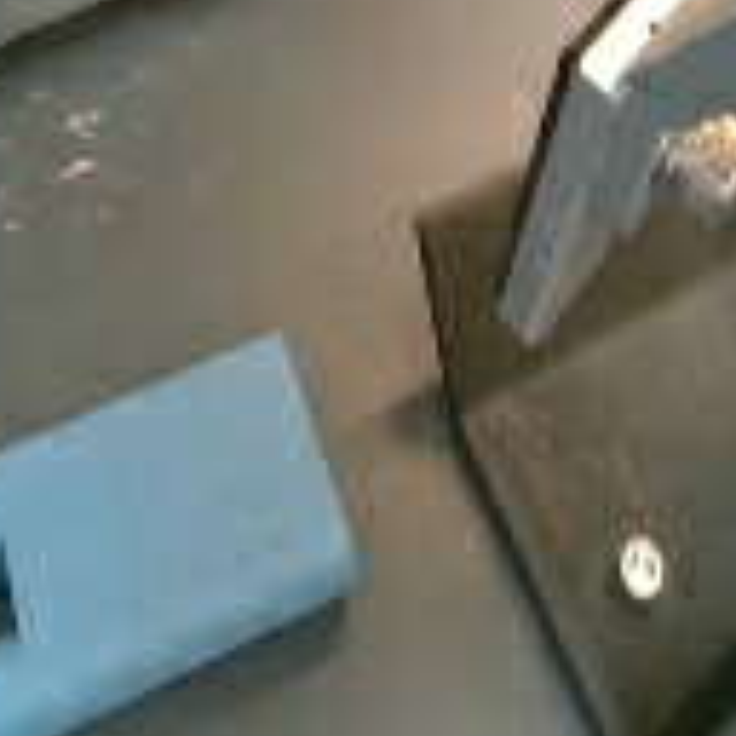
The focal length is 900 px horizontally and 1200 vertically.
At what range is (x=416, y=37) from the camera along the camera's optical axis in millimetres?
301

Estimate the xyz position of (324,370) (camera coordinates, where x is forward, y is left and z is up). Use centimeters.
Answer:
(24.9, 1.2, 0.0)

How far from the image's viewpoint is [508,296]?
0.447 ft

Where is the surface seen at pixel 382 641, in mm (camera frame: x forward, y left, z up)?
(222, -3, -48)

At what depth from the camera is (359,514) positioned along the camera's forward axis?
0.234 meters

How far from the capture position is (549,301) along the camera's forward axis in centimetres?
13.2

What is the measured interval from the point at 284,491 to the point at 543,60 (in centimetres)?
15.1

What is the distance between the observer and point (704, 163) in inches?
4.38

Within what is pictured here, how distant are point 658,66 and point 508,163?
180 mm

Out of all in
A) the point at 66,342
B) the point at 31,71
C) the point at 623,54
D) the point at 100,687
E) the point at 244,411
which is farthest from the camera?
the point at 31,71

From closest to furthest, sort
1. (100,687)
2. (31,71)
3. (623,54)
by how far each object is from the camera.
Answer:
(623,54), (100,687), (31,71)

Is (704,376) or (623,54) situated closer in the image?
(623,54)

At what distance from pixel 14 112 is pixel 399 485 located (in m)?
0.154

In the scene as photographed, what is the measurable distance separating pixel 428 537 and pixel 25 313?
4.77 inches

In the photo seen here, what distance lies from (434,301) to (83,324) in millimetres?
99

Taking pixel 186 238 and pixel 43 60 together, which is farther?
pixel 43 60

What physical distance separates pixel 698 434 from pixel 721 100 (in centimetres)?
15.1

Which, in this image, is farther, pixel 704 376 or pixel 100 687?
pixel 704 376

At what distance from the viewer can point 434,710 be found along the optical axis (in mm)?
217

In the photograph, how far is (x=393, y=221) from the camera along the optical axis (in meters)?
0.270

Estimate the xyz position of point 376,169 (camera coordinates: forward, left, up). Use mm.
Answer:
(277, -2, 46)

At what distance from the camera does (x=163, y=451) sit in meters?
0.215

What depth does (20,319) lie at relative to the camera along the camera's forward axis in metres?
0.249
